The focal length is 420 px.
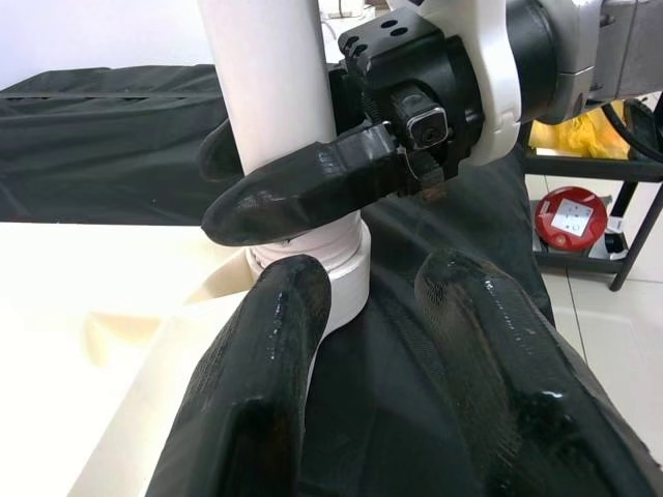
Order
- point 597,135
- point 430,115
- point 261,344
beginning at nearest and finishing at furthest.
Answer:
point 261,344
point 430,115
point 597,135

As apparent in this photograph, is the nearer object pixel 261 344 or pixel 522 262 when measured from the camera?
pixel 261 344

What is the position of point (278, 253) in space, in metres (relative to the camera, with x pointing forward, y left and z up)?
(0.172, 0.023, -0.002)

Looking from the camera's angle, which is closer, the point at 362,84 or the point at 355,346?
the point at 362,84

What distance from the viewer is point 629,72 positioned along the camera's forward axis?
139mm

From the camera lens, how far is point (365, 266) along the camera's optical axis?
208 mm

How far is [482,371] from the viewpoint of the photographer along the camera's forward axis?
0.208ft

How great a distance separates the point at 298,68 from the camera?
0.457ft

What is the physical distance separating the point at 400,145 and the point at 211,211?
6.8cm

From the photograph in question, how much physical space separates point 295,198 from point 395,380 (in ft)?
0.33

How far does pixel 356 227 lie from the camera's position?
194 millimetres

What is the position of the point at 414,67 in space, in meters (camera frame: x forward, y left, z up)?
(0.129, -0.025, 0.056)

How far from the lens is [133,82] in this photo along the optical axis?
528mm

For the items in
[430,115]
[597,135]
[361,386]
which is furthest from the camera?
[597,135]

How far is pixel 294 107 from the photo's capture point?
0.467ft

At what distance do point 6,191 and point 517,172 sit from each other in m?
0.42

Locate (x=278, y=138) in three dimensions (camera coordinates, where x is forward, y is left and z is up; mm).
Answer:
(145, 20, 38)

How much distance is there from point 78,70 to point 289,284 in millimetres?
638

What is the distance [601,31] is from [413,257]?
0.14 metres

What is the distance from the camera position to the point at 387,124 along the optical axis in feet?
0.44

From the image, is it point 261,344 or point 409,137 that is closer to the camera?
point 261,344

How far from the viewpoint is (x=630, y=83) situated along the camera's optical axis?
0.14 meters
